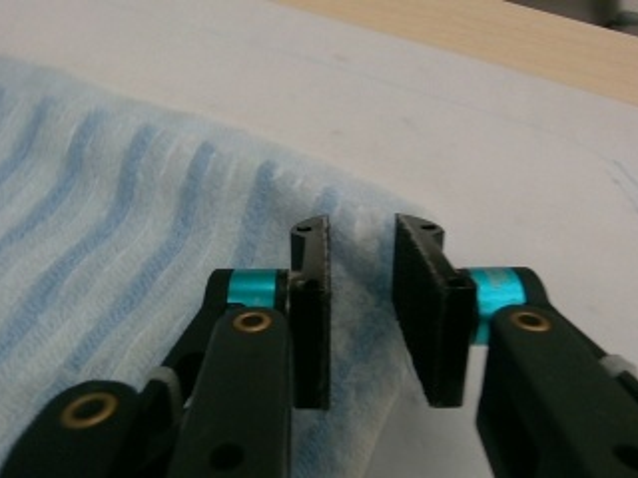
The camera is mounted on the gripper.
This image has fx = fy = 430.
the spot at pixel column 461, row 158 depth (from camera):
13 centimetres
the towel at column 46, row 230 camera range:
12 centimetres
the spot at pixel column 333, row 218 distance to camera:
10 centimetres
